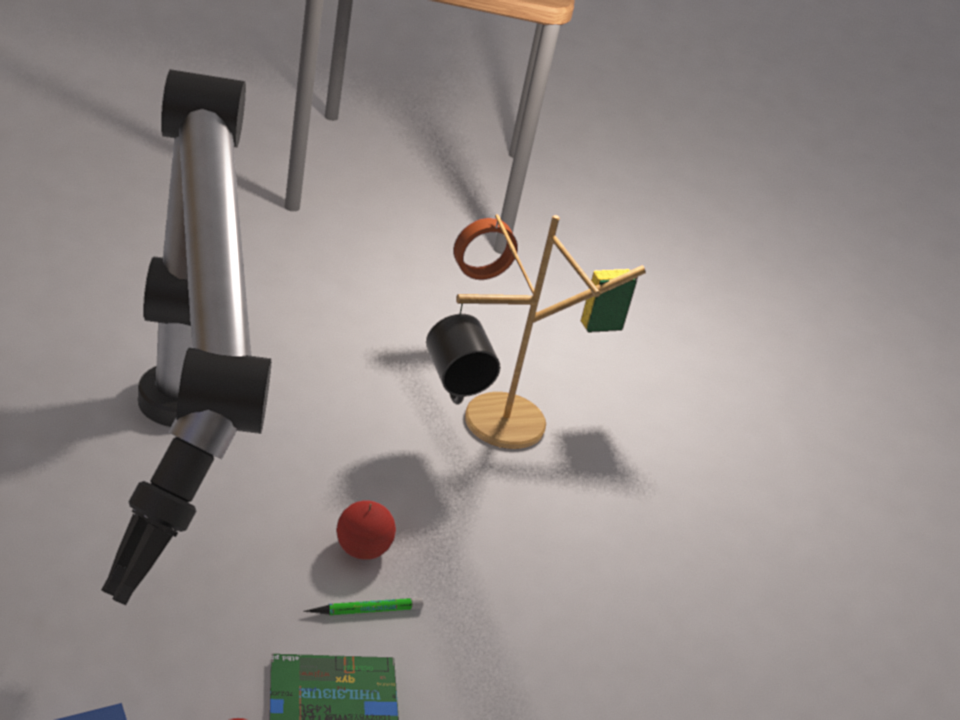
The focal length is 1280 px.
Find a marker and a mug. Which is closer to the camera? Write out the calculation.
Marker: pixel (368, 606), depth ≈ 154.3 cm
Mug: pixel (468, 367), depth ≈ 176.9 cm
Comparison: 154.3 < 176.9
Answer: marker
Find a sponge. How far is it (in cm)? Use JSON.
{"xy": [608, 303], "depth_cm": 181.4}
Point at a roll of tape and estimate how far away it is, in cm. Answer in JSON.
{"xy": [472, 234], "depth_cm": 187.1}
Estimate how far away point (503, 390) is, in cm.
195.8
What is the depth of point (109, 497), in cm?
162.8
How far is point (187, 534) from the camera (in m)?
1.601
